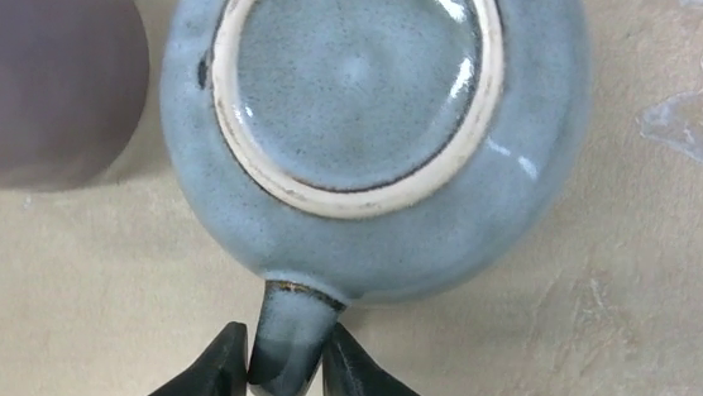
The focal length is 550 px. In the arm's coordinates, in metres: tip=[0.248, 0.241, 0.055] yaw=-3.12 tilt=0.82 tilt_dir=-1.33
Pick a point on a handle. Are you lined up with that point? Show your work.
Handle: at (301, 311)
Spot straight below the gripper: (285, 333)
Error right in the image ≈ 0.010 m
Error up in the image ≈ 0.011 m
Image right, in the arm's axes = (cos(yaw), sin(yaw)) = (cos(-3.12), sin(-3.12)) = (-1.000, -0.022)
Image up, in the arm's axes = (-sin(yaw), cos(yaw)) = (0.022, -1.000)
Move = error right × image right + error up × image up = 0.010 × (-1.000, -0.022) + 0.011 × (0.022, -1.000) = (-0.010, -0.011) m
New position = tip + move = (0.248, 0.241) + (-0.010, -0.011) = (0.238, 0.230) m
Distance to move = √((-0.010)² + (-0.011)²) = 0.015 m
Lined up (within 0.02 m)? 0.015 < 0.02, so yes
